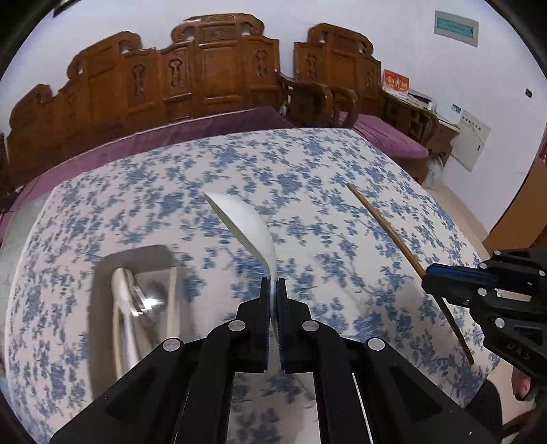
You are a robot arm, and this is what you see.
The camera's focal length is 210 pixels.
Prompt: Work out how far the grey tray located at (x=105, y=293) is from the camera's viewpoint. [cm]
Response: 20 centimeters

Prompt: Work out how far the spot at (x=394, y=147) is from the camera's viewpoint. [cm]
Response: 84 centimeters

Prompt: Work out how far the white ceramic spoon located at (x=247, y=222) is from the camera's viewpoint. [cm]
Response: 11 centimeters

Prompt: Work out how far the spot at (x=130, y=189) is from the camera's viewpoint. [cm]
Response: 38 centimeters

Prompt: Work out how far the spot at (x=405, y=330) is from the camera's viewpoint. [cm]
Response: 22 centimeters

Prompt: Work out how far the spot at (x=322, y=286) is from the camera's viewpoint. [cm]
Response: 26 centimeters

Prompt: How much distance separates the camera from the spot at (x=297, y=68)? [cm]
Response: 99 centimeters

